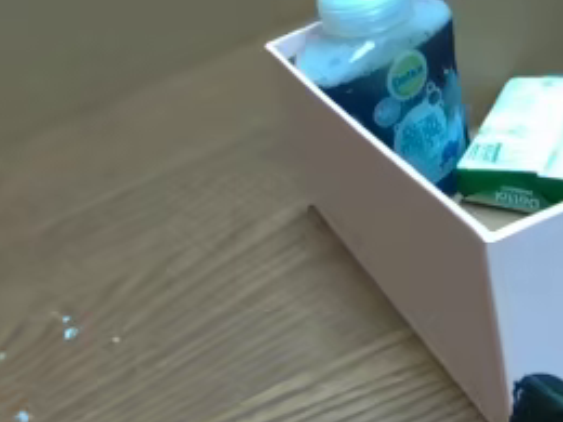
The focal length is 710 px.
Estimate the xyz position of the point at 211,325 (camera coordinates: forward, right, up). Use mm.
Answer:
(355, -36, -57)

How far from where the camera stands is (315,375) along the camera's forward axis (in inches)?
12.43

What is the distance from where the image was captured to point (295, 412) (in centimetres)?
30.4

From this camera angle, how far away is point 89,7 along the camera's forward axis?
556 millimetres

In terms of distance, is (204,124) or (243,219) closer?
(243,219)

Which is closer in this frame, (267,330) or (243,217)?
(267,330)

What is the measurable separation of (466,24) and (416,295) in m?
0.171

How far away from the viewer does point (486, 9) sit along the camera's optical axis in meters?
0.390

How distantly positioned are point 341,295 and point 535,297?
133 mm

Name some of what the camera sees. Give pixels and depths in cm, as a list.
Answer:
- bottle [384, 63]: 32.4 cm

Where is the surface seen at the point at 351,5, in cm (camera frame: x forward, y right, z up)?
(31.3, 3.0, 9.1)

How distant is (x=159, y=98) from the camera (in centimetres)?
57.7

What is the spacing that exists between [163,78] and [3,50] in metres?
0.140

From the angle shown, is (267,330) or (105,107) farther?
(105,107)

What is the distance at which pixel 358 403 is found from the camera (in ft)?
0.985

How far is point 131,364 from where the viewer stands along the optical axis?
346mm

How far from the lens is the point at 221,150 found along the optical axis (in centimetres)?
48.4

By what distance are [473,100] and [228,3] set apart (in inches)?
10.46
